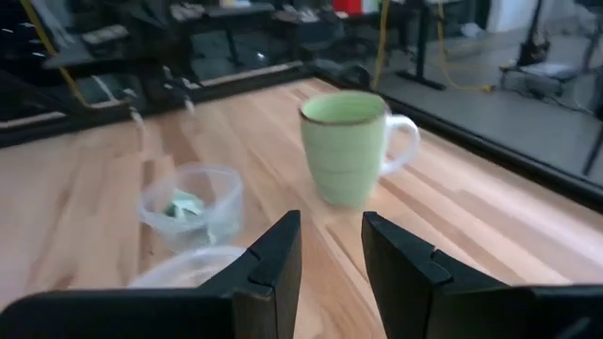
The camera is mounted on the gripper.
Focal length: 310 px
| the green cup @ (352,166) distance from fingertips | 0.20 m. |
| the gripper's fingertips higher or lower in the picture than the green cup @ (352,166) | Lower. |
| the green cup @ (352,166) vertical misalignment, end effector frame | Down by 0.05 m. |
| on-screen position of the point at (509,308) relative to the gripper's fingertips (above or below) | Below. |
